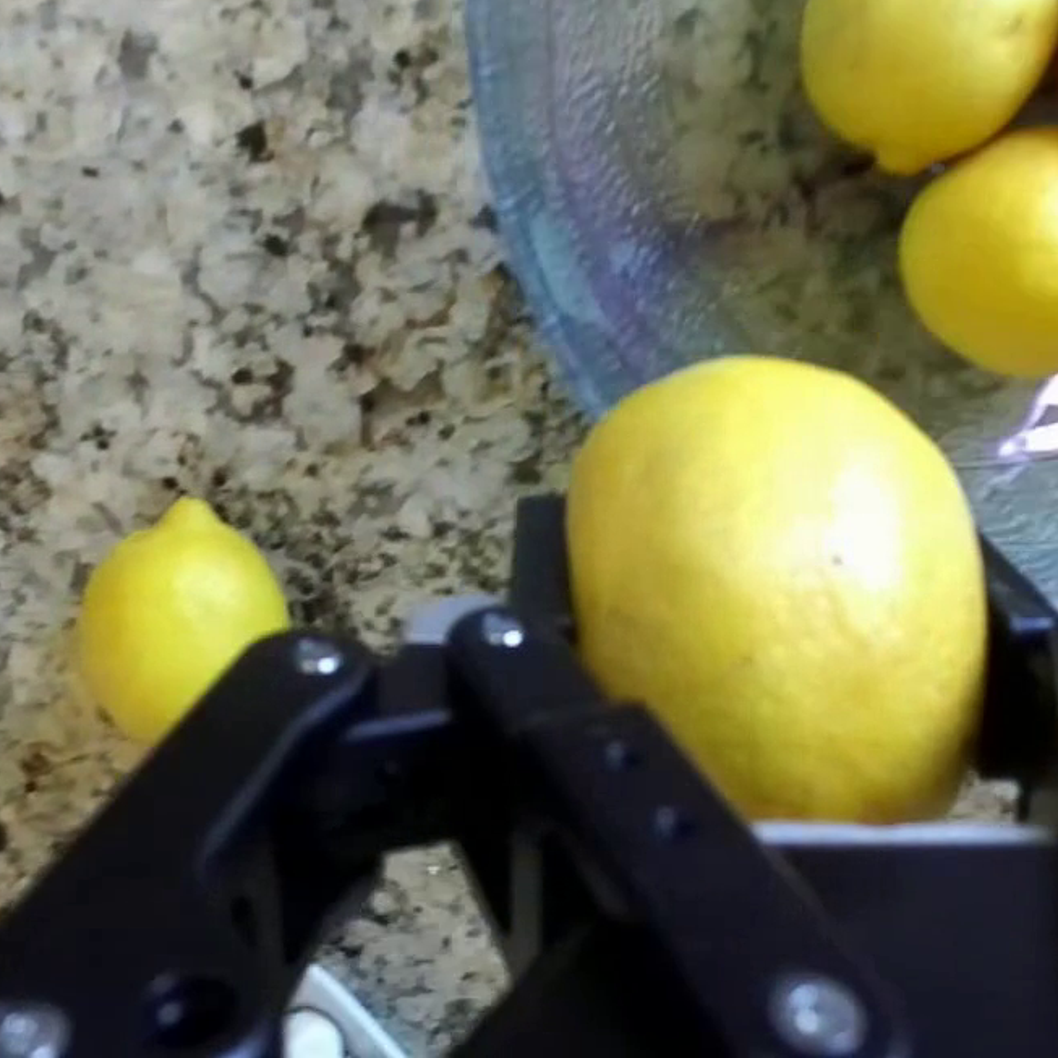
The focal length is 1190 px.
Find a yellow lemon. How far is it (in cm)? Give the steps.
Pixel: (776, 588)
Edges: (572, 589), (985, 589)
Size in the image = 985 − 572 = 413 px
Real size ≈ 4.8 cm
Distance from the camera = focal length × real size ÷ size in the image = 1190 × 4.8 ÷ 413 = 13.8 cm
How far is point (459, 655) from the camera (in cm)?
12.2
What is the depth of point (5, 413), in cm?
34.6
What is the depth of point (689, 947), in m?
0.074
